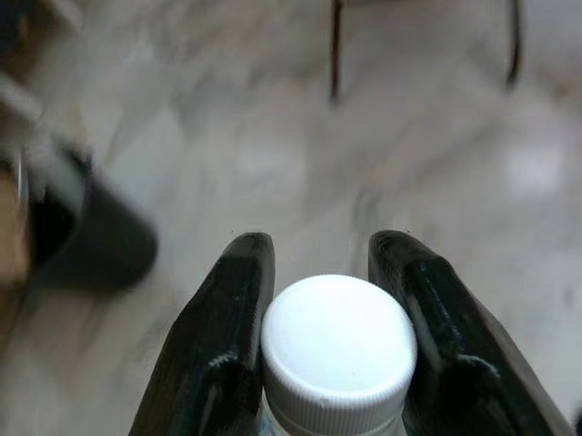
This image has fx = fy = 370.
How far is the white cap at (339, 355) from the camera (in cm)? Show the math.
Actual span: about 2.6 cm
Opposite edges: (263, 355), (416, 355)
Span in the image = 416 - 263 = 153 px
Distance = focal length * actual span / span in the image = 370 * 2.6 / 153 = 6.3 cm
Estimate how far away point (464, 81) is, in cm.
92.9
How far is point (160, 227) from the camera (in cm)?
95.9
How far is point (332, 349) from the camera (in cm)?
6.3
